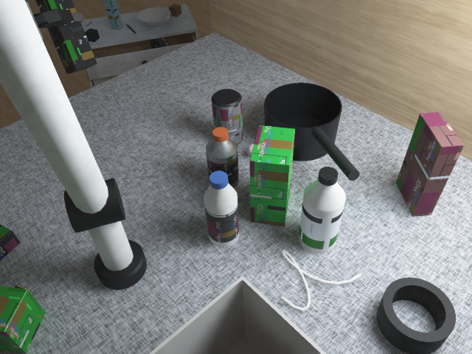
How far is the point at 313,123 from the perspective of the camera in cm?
100.7

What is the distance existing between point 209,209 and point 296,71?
62.5 centimetres

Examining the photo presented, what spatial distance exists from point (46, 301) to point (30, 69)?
0.477 metres

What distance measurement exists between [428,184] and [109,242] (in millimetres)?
554

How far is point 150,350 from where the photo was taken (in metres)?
0.640

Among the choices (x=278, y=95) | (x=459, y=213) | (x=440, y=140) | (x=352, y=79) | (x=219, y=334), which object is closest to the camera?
(x=219, y=334)

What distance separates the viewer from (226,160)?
807 mm

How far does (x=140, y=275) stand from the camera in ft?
2.356

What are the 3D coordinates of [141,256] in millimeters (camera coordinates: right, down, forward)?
(-164, 138, 721)

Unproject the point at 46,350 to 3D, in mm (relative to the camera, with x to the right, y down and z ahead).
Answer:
(-295, 271, 645)

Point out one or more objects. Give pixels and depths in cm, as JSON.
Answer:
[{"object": "box", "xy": [271, 175], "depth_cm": 70.3}]

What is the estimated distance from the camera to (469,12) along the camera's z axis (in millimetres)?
755

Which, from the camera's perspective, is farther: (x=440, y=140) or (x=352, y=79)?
(x=352, y=79)

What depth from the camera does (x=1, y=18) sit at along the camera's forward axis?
0.320 metres

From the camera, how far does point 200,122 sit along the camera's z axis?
3.392ft

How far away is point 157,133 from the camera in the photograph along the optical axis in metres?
1.008

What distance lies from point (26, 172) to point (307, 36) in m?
0.759

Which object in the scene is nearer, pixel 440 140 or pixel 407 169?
pixel 440 140
